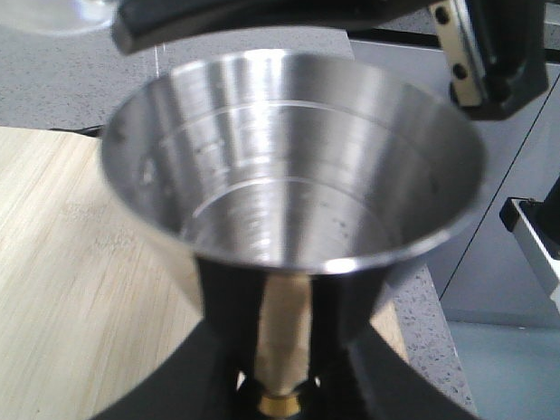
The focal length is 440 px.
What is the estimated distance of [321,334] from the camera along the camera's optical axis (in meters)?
0.07

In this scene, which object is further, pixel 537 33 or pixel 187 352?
pixel 537 33

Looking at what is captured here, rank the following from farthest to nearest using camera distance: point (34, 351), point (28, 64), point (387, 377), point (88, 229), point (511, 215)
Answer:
1. point (511, 215)
2. point (28, 64)
3. point (88, 229)
4. point (34, 351)
5. point (387, 377)

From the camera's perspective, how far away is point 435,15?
0.10 meters

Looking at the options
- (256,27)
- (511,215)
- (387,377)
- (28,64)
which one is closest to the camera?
(387,377)

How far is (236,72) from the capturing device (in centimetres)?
9.8

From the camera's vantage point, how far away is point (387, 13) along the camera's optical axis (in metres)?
0.10

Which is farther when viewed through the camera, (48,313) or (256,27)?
(48,313)

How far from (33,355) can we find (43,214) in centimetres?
7.8

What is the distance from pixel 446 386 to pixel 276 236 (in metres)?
0.12

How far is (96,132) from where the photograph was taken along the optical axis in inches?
11.52

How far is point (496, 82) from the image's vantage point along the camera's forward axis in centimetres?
10.4

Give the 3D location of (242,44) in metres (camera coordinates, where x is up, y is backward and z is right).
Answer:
(0.174, -0.464, -0.040)

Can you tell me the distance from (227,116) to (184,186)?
0.02 m

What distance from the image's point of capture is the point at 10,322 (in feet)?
0.58

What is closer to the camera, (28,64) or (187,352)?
(187,352)

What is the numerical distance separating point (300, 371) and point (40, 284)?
0.16 metres

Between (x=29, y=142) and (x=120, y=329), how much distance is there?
147mm

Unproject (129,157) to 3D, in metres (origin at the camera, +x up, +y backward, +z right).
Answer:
(0.009, -0.081, -0.027)

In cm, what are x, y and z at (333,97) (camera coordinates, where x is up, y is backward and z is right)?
(2.6, -10.3, 1.2)

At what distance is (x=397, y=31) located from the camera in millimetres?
701

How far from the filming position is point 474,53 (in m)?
0.10

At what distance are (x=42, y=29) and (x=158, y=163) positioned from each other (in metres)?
0.03
